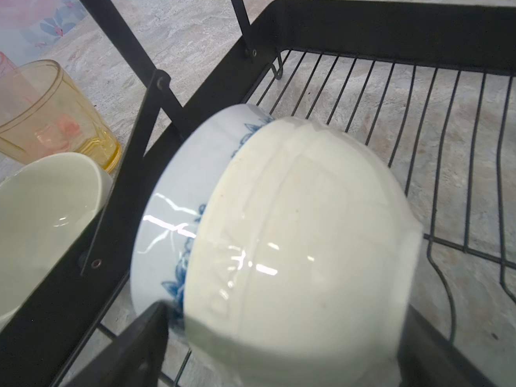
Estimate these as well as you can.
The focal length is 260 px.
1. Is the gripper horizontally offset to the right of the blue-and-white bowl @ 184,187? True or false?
True.
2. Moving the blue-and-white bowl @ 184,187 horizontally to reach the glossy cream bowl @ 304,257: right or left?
right
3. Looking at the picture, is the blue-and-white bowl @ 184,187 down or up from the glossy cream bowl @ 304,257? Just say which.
up
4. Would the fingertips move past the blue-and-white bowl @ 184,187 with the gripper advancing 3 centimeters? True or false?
True.
